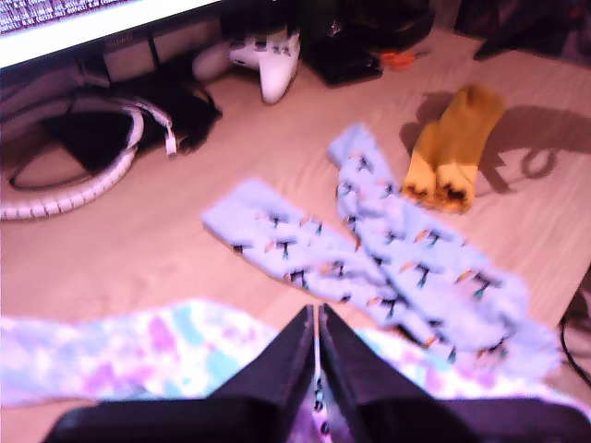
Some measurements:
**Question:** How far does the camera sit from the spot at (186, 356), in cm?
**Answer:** Roughly 29.0 cm

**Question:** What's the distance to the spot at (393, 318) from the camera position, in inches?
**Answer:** Roughly 12.4 in

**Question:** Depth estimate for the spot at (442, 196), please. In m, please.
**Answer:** Roughly 0.409 m

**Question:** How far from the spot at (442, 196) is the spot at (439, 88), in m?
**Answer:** Roughly 0.251 m

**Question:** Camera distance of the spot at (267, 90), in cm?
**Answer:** Roughly 55.6 cm

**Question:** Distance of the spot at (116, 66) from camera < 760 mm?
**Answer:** Yes

